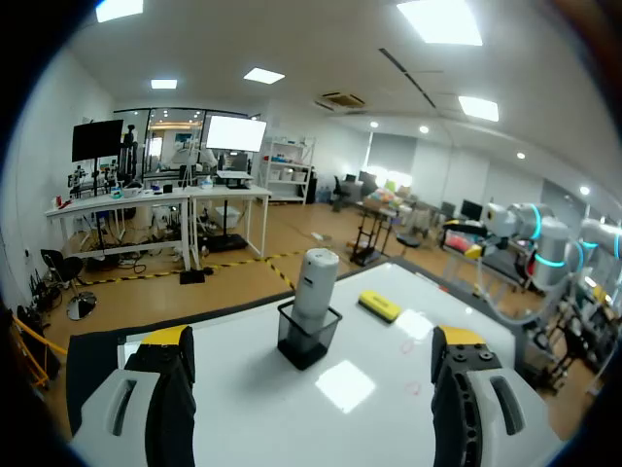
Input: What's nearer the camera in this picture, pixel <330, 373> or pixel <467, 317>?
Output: pixel <330, 373>
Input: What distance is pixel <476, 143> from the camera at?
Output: It's about 305 cm away.
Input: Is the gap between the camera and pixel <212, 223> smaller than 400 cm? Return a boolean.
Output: true
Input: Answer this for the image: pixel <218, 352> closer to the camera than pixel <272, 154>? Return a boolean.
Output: true
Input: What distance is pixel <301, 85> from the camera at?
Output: Estimated at 306 cm.
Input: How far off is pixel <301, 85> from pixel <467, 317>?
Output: Somewhere around 415 cm.
